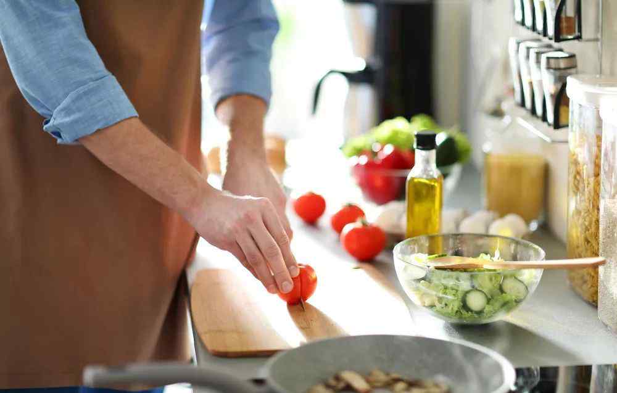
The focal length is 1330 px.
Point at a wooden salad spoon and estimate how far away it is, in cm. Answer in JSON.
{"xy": [513, 264], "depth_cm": 181.9}
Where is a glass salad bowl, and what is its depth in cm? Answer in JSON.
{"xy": [470, 282], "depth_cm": 181.5}
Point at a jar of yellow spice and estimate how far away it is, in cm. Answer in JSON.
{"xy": [514, 173], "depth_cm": 243.1}
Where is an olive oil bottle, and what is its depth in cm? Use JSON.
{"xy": [424, 189], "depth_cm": 213.5}
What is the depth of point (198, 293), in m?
2.018
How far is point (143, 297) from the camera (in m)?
2.107
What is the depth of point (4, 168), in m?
2.048
